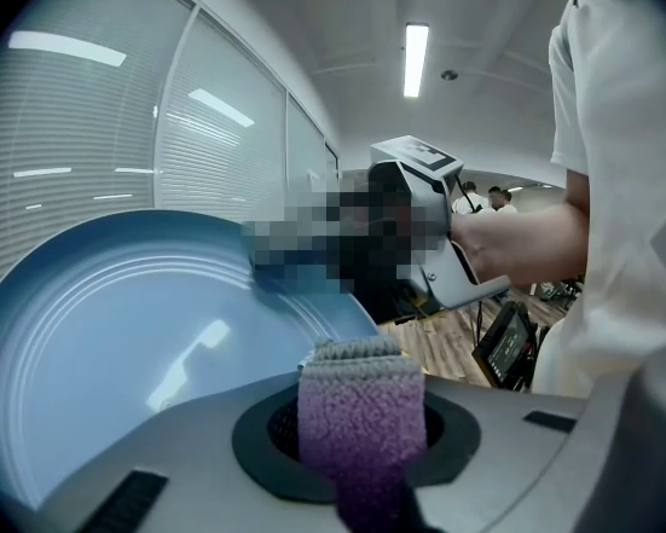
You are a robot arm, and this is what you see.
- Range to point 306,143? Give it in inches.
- About 71.2 in.
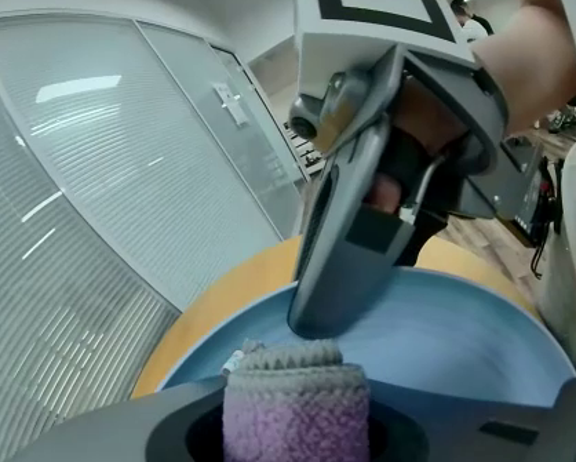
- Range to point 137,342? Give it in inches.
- About 22.3 in.
